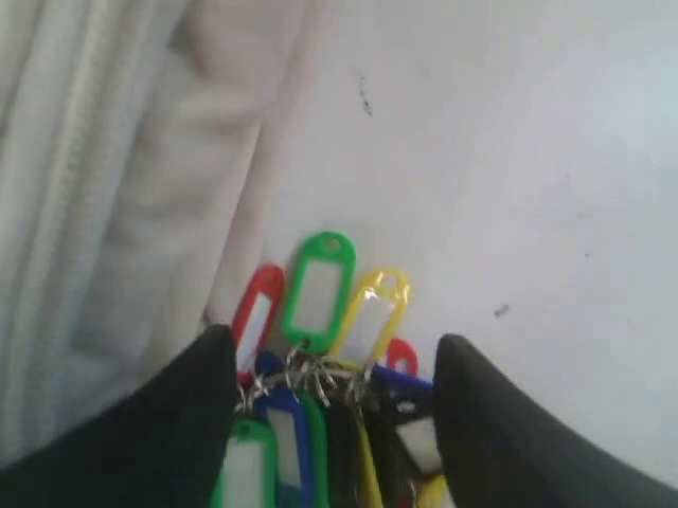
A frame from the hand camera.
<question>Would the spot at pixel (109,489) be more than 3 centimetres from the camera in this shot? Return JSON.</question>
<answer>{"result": true}</answer>
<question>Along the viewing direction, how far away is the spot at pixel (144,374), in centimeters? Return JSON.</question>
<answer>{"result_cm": 16.4}</answer>
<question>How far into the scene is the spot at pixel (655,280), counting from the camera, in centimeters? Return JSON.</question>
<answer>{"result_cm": 21.8}</answer>
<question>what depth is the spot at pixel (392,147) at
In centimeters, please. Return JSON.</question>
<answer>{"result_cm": 20.8}</answer>
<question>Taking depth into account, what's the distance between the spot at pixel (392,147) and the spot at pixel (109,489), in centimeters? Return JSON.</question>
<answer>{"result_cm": 16.8}</answer>
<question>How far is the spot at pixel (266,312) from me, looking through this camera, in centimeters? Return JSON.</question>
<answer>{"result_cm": 18.7}</answer>
